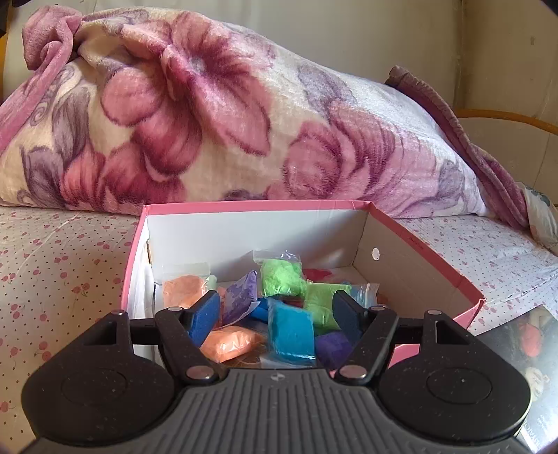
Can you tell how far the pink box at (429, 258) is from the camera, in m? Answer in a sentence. Judging by eye, the pink box at (429, 258) is 0.234 m from the camera.
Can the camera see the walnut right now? no
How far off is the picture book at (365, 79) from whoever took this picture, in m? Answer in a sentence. I don't see a picture book.
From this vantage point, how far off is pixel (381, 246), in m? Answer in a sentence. Pixel (381, 246) sits 0.313 m from the camera.
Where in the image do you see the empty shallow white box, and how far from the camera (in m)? I can't spot any empty shallow white box.
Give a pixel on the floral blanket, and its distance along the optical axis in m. (223, 112), 0.374 m
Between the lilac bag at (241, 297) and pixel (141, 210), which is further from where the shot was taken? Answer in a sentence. As for pixel (141, 210) and the lilac bag at (241, 297), the farther away is pixel (141, 210).
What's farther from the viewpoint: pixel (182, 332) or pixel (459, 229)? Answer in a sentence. Of pixel (182, 332) and pixel (459, 229), the one sitting further away is pixel (459, 229).
